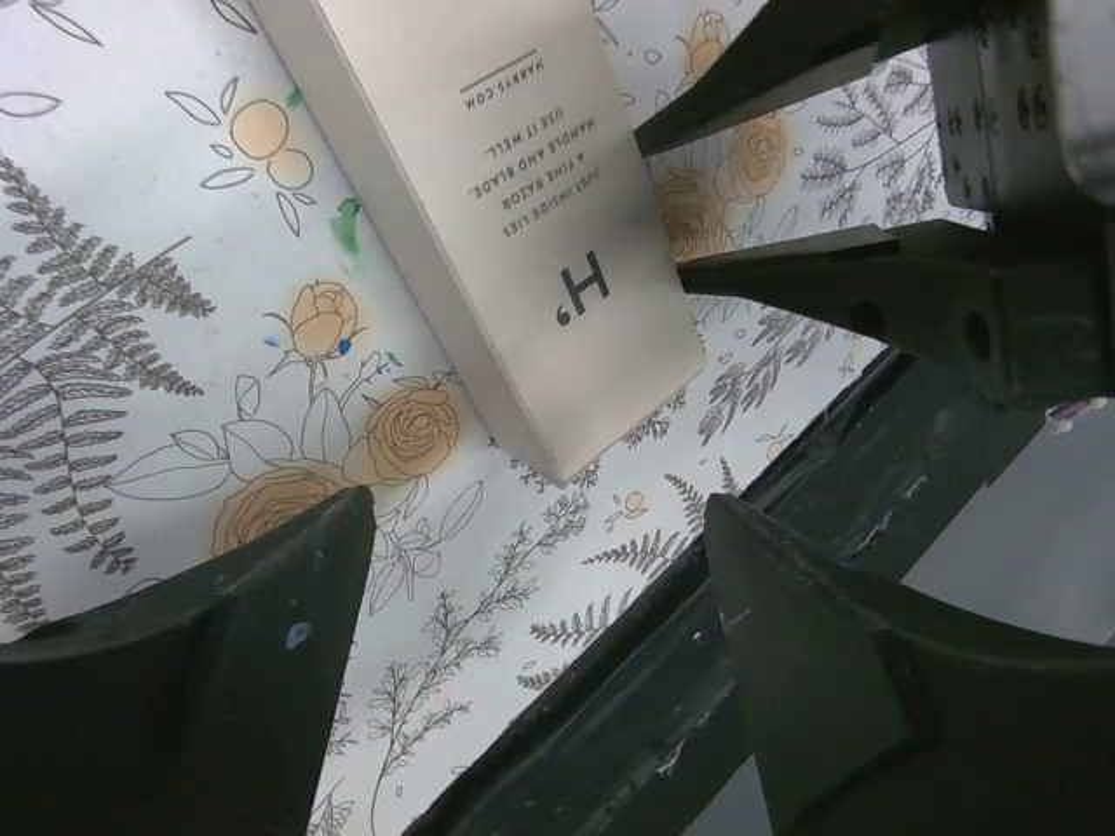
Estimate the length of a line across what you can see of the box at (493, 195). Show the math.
True size ≈ 6.2 cm
Edge pixels: (391, 252), (627, 121)
Size in pixels = √((627 − 391)² + (252 − 121)²) = 270 px
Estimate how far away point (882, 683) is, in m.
0.072
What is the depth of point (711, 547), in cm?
14.5
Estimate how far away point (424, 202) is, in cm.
13.7
